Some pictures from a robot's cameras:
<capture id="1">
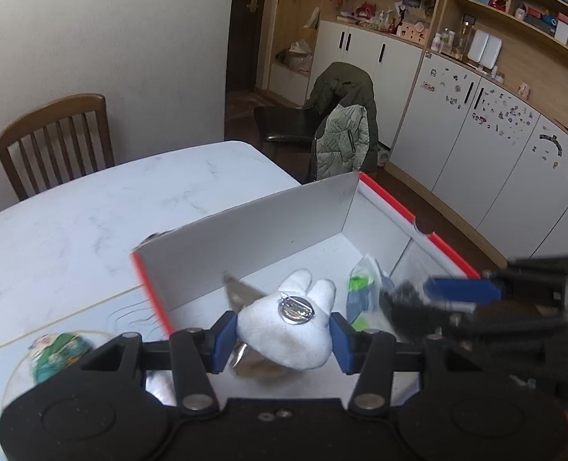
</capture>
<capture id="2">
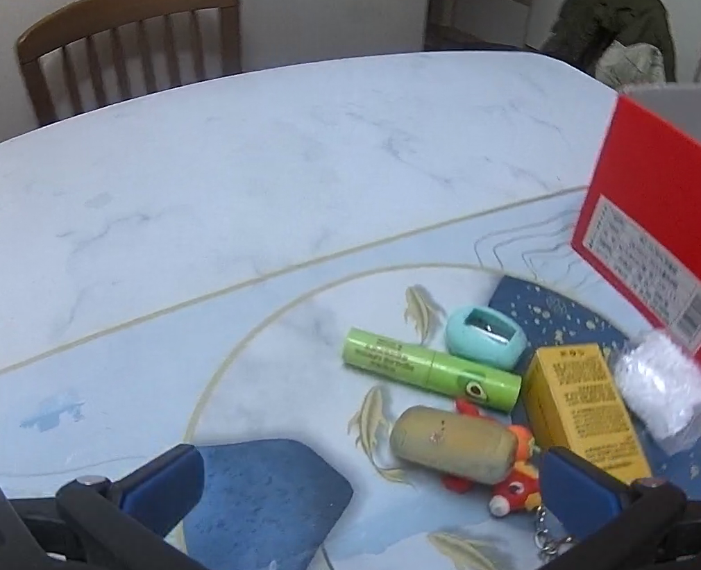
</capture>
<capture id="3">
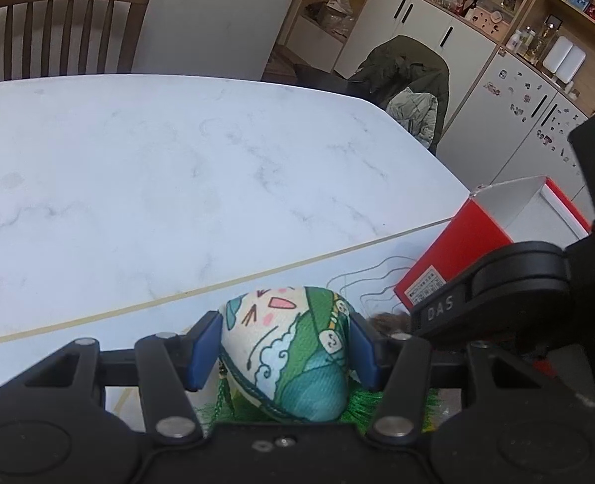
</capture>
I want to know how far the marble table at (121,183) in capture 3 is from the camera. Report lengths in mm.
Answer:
264 millimetres.
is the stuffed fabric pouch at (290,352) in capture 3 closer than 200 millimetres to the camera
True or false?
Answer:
True.
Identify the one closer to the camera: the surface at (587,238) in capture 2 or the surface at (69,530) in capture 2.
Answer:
The surface at (69,530) in capture 2.
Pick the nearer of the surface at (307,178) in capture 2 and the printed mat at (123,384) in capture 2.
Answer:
The printed mat at (123,384) in capture 2.
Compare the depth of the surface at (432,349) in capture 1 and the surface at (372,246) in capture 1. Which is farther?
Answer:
The surface at (372,246) in capture 1.
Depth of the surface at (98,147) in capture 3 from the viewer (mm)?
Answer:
280 millimetres.
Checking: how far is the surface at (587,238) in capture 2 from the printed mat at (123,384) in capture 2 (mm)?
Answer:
271 millimetres.
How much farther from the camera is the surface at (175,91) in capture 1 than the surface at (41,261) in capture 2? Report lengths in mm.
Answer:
775 millimetres.
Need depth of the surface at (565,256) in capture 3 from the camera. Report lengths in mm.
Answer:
117 millimetres.
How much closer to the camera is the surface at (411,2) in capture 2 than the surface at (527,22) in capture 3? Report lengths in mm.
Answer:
275 millimetres.
